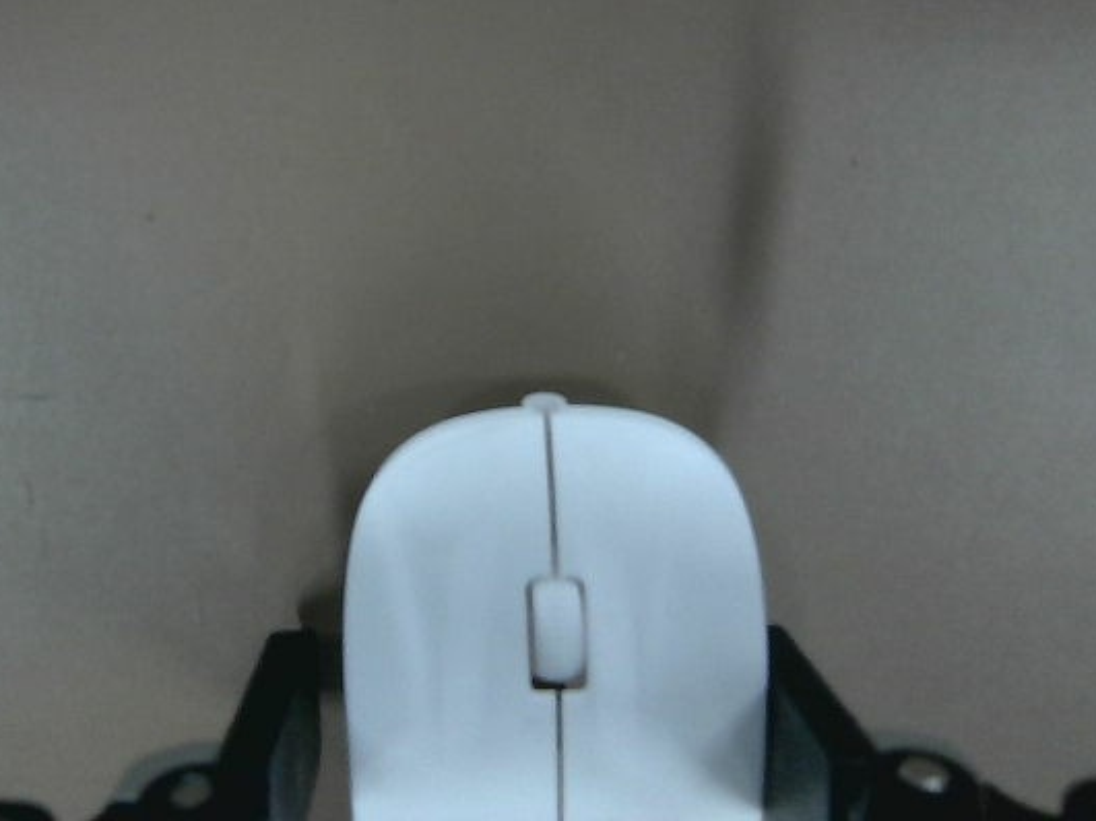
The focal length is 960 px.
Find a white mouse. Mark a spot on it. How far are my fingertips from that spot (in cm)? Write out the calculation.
Where the fingertips would meet: pixel (522, 671), depth ≈ 16.0 cm
White mouse: pixel (556, 661), depth ≈ 12.8 cm
Ahead = object depth - fingertip depth = 12.8 - 16.0 = -3.2 cm
Right of the fingertips ≈ 0.2 cm
Down from the fingertips ≈ -1.3 cm
Distance = sqrt(ahead^2 + right^2 + down^2) = sqrt((-3.2)^2 + 0.2^2 + (-1.3)^2) = 3.5 cm
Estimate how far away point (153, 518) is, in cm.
14.5
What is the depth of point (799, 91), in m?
0.125
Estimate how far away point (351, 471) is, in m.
0.143
